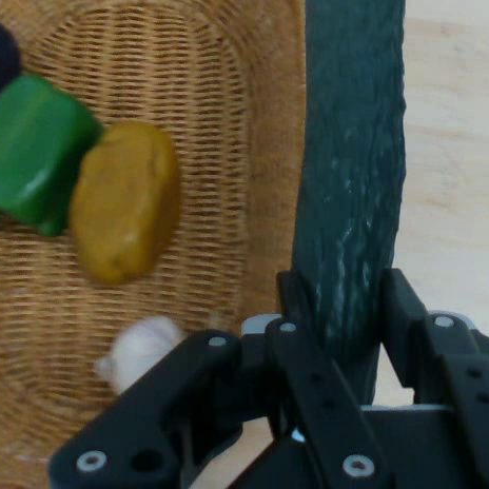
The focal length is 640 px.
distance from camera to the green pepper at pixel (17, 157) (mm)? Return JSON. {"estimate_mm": 337}
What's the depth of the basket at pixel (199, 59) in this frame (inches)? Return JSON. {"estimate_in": 16}
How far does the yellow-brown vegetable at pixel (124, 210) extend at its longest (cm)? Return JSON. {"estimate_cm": 9}
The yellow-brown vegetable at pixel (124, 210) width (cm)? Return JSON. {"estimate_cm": 6}
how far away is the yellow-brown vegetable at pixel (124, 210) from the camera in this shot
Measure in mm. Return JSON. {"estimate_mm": 329}
